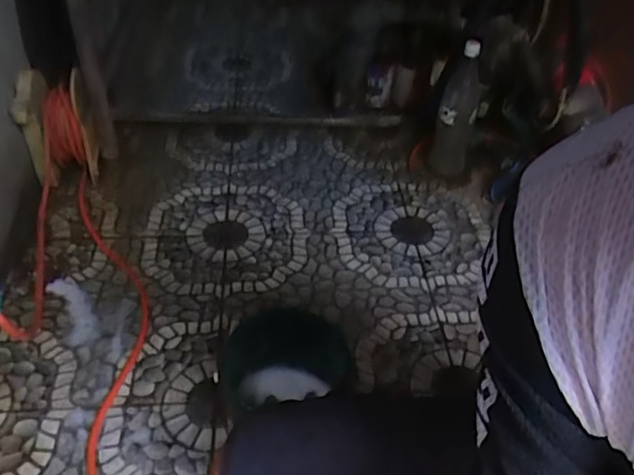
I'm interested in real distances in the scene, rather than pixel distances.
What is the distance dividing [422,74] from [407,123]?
0.129m

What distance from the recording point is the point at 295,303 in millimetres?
1047

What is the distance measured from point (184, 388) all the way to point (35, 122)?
64.7 cm

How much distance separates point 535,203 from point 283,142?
1.194 metres

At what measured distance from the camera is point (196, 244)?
1.163 m

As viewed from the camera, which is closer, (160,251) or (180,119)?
(160,251)

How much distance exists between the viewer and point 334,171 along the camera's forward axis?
135.9 cm

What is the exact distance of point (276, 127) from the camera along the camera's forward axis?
58.36 inches

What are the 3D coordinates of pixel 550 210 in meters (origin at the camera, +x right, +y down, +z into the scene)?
(0.108, -0.012, 0.260)

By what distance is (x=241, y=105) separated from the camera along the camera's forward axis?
5.131 feet

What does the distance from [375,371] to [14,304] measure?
66.4 centimetres

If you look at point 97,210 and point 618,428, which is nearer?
point 618,428

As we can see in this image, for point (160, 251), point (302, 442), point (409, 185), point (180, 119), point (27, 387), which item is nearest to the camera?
point (302, 442)

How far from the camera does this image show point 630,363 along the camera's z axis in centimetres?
24.3

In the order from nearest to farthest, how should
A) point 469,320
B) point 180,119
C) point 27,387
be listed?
point 27,387
point 469,320
point 180,119

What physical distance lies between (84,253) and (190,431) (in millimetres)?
468

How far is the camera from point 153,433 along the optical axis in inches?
33.61

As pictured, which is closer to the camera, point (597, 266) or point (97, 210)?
point (597, 266)

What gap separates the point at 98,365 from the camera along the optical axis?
933 mm

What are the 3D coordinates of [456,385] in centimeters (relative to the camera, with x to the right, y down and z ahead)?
(23.0, 24.5, 93.4)

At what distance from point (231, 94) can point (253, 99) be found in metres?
0.063

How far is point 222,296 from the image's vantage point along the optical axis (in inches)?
41.94

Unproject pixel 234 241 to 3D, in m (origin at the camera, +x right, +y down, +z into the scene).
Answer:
(-0.172, 0.009, 1.175)
